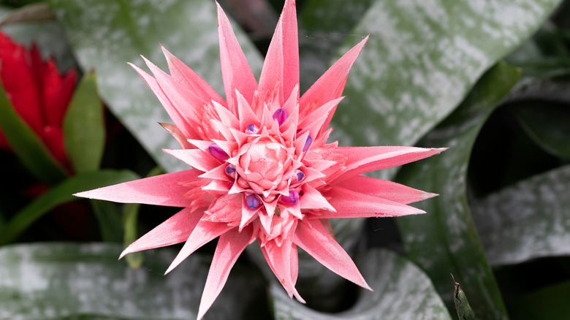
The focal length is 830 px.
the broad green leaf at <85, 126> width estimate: 2.7cm.
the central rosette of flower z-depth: 35.9cm.
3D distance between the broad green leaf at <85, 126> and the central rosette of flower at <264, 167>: 21.5cm.
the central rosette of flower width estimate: 2.6cm.
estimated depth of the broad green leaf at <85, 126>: 53.6cm.
